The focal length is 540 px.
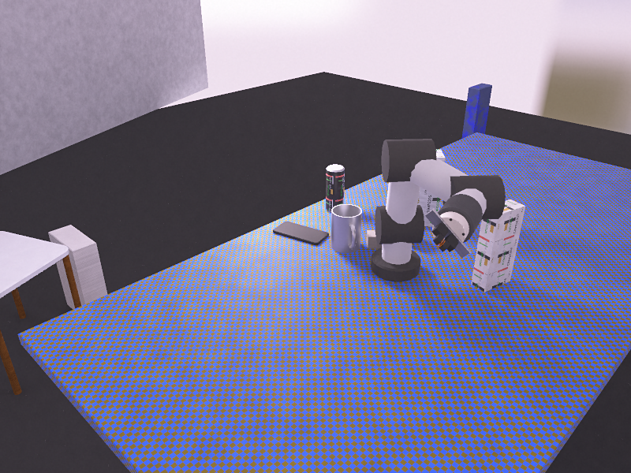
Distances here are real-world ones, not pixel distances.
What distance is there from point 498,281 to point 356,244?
13.95 inches

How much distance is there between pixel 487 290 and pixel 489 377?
0.942 feet

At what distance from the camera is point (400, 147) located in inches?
43.74

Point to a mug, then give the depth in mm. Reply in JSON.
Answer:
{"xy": [346, 228], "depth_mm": 1353}

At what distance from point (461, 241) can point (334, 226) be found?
461 mm

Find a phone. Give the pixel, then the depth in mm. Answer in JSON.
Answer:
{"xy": [300, 232], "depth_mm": 1466}

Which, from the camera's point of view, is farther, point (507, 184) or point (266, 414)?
point (507, 184)

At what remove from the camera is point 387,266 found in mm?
1264

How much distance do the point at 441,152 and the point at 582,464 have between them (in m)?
1.25

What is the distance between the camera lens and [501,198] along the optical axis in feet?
3.46

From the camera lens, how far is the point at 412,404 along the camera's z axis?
0.94m

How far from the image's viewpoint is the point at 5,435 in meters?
1.99

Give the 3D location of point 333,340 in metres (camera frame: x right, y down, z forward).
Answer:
(0.035, 0.208, 1.085)

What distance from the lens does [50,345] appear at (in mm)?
1072

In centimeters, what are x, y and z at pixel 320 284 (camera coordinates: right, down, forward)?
(1.2, 11.1, 126.3)

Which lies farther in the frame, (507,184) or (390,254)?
(507,184)

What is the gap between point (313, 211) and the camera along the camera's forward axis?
62.98 inches

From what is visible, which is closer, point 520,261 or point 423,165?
point 423,165

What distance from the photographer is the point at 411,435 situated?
87.8 centimetres

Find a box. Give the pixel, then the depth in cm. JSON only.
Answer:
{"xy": [498, 247], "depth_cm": 119.0}

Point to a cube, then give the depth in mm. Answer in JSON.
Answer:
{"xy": [372, 240], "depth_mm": 1396}
